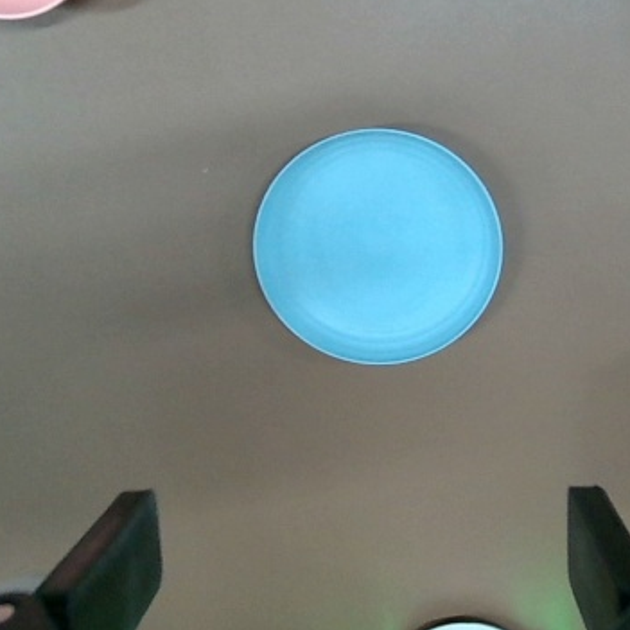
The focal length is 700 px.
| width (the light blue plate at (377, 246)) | 20.2 cm |
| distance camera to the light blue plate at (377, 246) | 57.8 cm |
